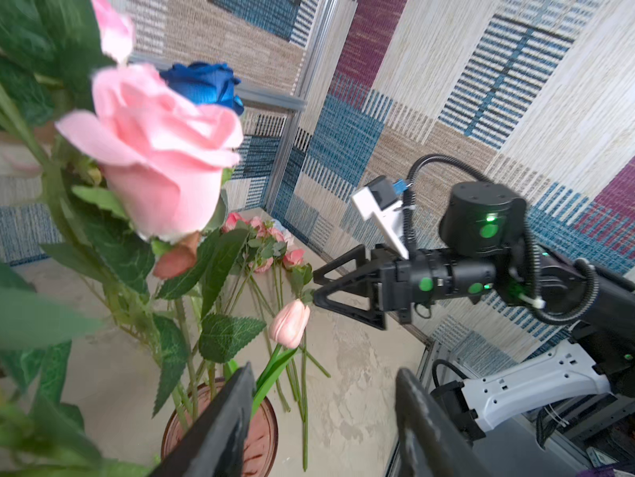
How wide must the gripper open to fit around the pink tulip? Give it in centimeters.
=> 3.0 centimetres
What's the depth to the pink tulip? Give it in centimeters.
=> 25.4 centimetres
